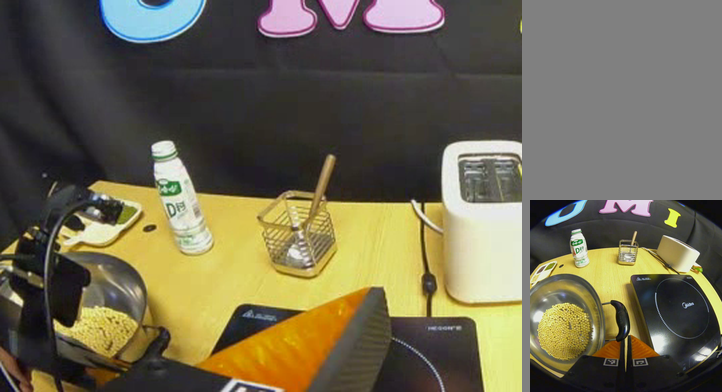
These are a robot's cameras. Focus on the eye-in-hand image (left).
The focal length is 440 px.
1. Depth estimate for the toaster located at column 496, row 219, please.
about 15.9 in
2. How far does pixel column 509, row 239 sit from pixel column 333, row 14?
about 23.5 in
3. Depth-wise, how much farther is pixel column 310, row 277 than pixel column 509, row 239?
about 8.4 in
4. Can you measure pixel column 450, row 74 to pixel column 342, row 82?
about 8.7 in
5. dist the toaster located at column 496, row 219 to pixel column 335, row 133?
about 20.7 in
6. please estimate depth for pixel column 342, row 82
about 32.7 in
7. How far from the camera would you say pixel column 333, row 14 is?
about 30.2 in
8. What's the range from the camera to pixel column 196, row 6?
about 33.6 in
